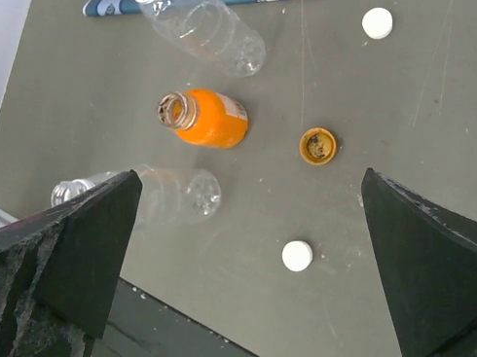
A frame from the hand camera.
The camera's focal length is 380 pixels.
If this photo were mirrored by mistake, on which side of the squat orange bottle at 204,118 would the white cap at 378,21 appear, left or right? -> left
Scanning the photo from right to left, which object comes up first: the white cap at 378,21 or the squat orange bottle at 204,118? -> the white cap
